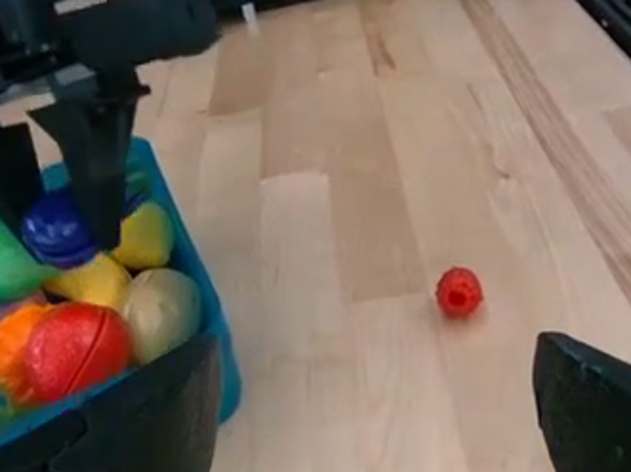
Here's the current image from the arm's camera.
The actual distance between pixel column 267, row 252 and pixel column 422, row 99 is close to 18.6 centimeters.
Between pixel column 254, row 177 and pixel column 588, row 223, the greater distance from the camera belongs to pixel column 254, row 177.
In this image, the depth of pixel column 273, row 248 is roughly 37.3 centimeters.
The depth of pixel column 422, row 99 is 47.1 centimeters.
From the look of it, pixel column 412, row 206 is 37.9 centimeters from the camera.
